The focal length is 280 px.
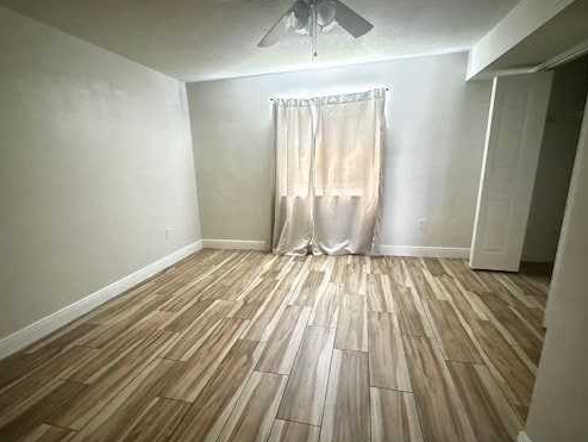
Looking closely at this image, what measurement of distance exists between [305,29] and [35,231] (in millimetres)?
2376

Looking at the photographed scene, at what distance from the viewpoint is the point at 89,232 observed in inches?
95.0

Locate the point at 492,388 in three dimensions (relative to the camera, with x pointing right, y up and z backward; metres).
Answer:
(1.09, -0.94, -1.54)

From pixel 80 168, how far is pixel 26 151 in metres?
0.41

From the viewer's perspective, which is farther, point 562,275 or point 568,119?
point 568,119

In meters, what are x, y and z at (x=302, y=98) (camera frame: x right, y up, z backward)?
(0.09, 1.45, -3.56)

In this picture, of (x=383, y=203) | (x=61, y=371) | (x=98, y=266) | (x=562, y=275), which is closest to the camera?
(x=562, y=275)

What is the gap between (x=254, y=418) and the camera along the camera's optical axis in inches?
52.3

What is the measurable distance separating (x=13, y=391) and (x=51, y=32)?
8.16 feet

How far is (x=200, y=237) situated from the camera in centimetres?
418

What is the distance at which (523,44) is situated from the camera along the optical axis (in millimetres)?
2232

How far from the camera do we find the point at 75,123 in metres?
2.31

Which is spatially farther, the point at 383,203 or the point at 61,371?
the point at 383,203

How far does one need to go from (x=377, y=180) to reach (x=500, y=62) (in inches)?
56.5

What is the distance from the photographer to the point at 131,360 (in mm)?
1744

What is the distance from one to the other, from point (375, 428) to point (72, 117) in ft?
9.99

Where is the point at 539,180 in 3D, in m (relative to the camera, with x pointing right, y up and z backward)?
(2.71, 0.42, -3.34)

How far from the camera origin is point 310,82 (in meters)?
3.55

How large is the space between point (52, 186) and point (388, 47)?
319 centimetres

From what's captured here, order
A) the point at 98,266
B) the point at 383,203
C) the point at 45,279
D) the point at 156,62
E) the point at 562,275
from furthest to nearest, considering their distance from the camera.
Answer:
1. the point at 383,203
2. the point at 156,62
3. the point at 98,266
4. the point at 45,279
5. the point at 562,275

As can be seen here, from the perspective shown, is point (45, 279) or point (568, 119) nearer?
point (45, 279)

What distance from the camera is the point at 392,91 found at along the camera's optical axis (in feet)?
11.2

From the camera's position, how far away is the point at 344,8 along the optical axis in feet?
5.75
